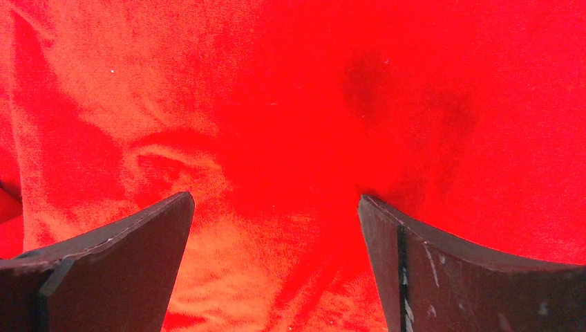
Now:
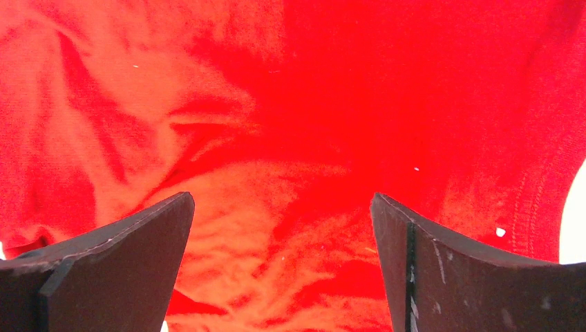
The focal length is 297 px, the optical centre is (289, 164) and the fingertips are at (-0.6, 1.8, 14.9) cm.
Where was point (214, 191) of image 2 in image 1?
[203, 253]
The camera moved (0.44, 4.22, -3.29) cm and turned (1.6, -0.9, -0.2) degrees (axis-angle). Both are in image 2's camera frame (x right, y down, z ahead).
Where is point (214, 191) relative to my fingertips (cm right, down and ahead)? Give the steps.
In image 1: (203, 253)
Lens distortion: small
With the camera's turn undone = (203, 253) rotated by (-1.6, 0.9, 0.2) degrees = (207, 261)
Parallax in y = 261 - 191 = 70 px
Pixels from centre = 261 - 164 = 97 px
Depth = (focal length · move down - pixels from centre · move ahead) / parallax = (297 · 4.22 - 97 · (-3.29)) / 70 = (1253.34 - (-319.13)) / 70 = 1572.47 / 70 = 22.5 cm
Right of the camera = (x - centre x) · depth / focal length = (214 - 289) · 22.5 / 297 = -5.7 cm
Down from the camera = (y - centre y) · depth / focal length = (191 - 164) · 22.5 / 297 = 2.0 cm
Offset = (right, down, depth) - fingertips = (-5.7, 2.0, 22.5) - (-0.6, 1.8, 14.9) = (-5.1, 0.2, 7.6) cm
Is that point where the fingertips would close? no
